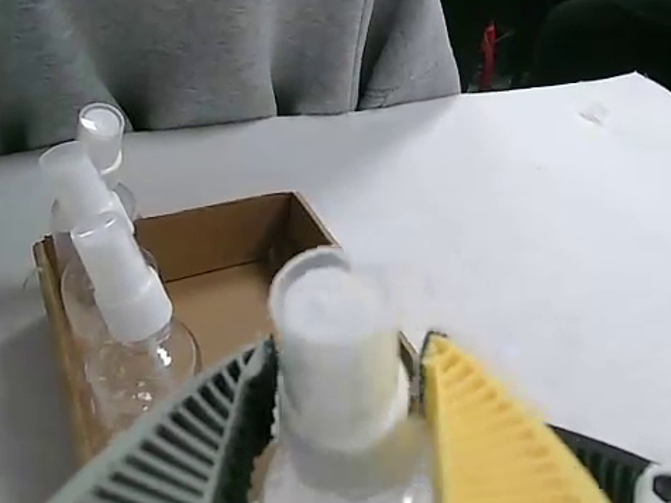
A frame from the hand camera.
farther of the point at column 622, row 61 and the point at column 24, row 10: the point at column 622, row 61
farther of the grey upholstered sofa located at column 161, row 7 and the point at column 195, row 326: the grey upholstered sofa located at column 161, row 7
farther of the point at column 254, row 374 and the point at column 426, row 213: the point at column 426, row 213
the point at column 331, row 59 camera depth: 20.1 inches
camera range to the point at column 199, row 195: 17.8 inches
